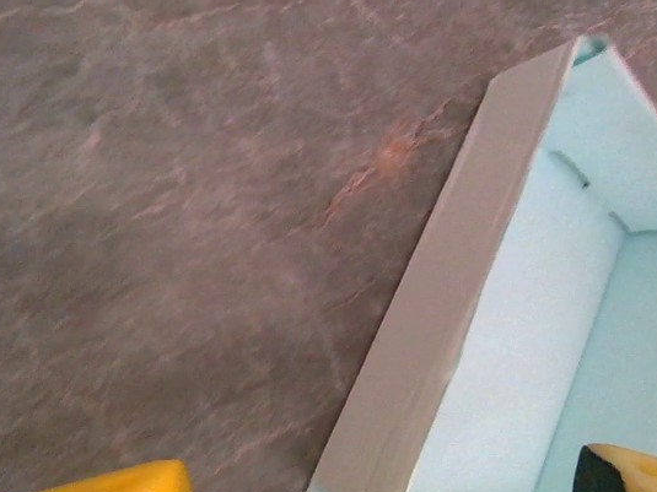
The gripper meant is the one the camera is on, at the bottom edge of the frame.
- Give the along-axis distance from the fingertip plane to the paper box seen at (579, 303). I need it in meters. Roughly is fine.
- 0.11 meters
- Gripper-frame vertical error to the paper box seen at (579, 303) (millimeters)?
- Down 21 millimeters
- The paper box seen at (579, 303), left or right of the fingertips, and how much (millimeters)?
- Right 83 millimeters
